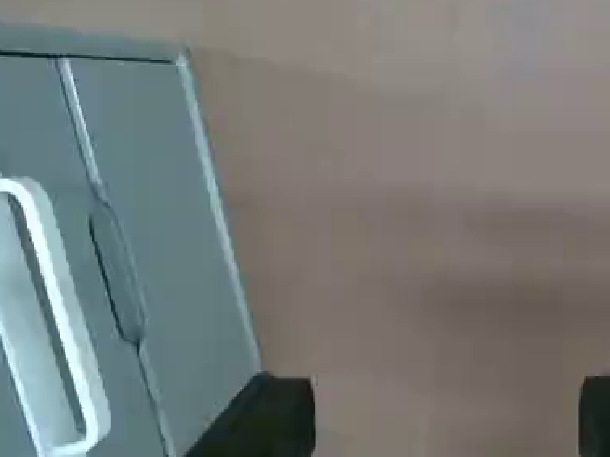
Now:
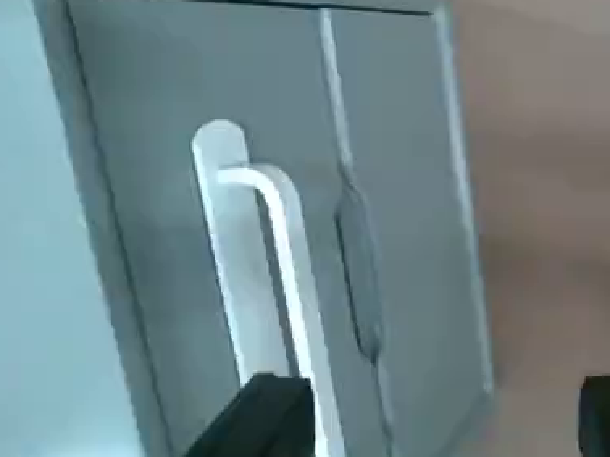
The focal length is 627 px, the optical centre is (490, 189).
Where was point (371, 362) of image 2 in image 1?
[135, 345]
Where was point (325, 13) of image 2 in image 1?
[65, 61]
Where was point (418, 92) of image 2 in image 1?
[163, 125]
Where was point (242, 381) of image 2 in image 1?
[7, 349]
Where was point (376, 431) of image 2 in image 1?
[143, 404]
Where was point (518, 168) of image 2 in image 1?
[263, 183]
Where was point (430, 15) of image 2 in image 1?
[171, 63]
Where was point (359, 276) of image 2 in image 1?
[115, 274]
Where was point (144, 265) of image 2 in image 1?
out of view
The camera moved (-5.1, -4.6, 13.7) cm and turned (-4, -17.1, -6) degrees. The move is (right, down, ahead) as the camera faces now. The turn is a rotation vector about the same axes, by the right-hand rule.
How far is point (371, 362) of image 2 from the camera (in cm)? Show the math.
Same point in image 1: (135, 345)
Lens distortion: small
Without the rotation = (135, 345) rotated by (4, 17.1, 6) degrees = (344, 260)
Shift in y = 260 − 362 = -102 px
Pixels from centre = 260 − 189 = 71 px
Depth = (focal length × move down − pixels from centre × move ahead) ÷ shift = (627 × (-4.6) − 71 × 13.7) ÷ (-102) = (-2884.2 − 972.7) ÷ (-102) = -3856.9 ÷ (-102) = 37.8 cm
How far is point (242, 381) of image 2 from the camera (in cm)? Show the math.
Same point in image 1: (7, 349)
Lens distortion: too large to triangulate
Depth by eye ≈ 27.4 cm
